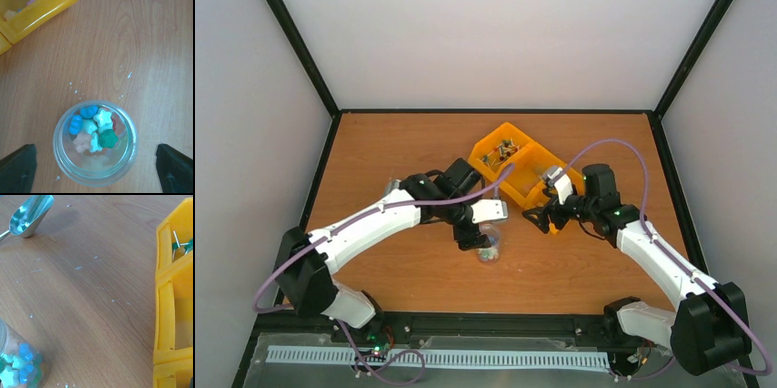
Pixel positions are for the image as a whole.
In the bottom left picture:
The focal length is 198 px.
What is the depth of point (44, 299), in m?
0.342
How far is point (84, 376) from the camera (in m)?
0.260
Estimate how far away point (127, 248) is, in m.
0.371
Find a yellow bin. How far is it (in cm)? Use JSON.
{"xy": [185, 266], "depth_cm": 23.7}
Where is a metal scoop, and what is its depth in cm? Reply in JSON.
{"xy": [29, 218], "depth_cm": 43.5}
